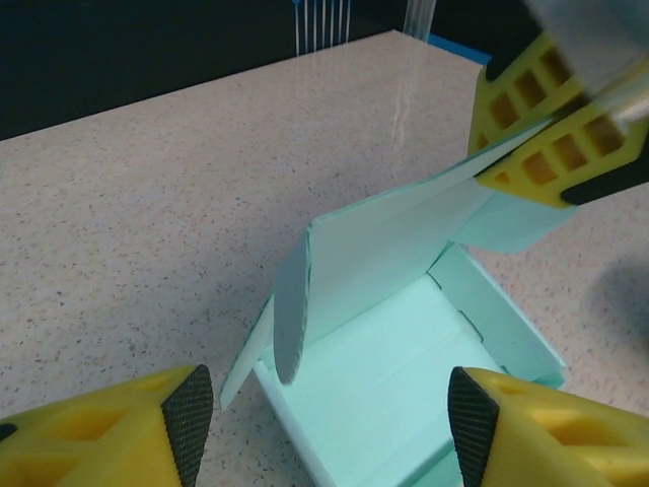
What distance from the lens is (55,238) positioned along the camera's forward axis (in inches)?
13.56

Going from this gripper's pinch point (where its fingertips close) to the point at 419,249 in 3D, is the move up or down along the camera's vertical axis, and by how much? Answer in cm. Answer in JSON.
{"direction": "up", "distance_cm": 3.1}

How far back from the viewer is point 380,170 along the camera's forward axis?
43.2 cm

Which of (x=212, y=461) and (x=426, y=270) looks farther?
(x=426, y=270)

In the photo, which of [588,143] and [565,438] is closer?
[565,438]

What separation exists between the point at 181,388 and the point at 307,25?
0.669 meters

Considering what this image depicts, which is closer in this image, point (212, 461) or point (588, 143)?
point (588, 143)

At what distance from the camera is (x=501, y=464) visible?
0.221 ft

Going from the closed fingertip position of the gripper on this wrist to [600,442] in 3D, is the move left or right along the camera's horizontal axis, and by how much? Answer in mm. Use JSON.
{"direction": "right", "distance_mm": 43}

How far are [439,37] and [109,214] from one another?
693mm

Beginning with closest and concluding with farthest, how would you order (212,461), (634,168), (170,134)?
(634,168)
(212,461)
(170,134)

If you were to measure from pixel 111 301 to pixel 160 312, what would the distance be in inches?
1.65

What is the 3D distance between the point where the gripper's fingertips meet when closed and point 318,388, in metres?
0.171

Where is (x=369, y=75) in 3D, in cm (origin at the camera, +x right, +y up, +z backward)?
(6.9, 25.7, -60.5)

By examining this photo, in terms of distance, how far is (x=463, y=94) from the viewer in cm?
57.2

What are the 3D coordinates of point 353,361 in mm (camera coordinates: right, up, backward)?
(20, -80, -266)

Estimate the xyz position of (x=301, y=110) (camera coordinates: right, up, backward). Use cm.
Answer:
(-3.0, 17.5, -52.1)

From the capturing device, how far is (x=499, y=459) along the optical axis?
0.222 feet

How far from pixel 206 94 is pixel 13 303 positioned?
1.178 feet

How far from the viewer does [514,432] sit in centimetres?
6.3

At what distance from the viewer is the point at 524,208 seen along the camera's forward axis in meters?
0.218

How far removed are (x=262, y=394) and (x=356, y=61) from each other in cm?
55.9

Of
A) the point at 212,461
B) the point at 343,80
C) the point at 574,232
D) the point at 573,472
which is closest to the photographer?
the point at 573,472

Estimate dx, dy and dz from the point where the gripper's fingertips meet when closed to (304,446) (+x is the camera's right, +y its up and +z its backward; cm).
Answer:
(-1.0, -6.1, -9.0)

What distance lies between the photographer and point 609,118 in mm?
105

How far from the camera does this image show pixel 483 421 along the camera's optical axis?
74 mm

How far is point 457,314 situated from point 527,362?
5.7cm
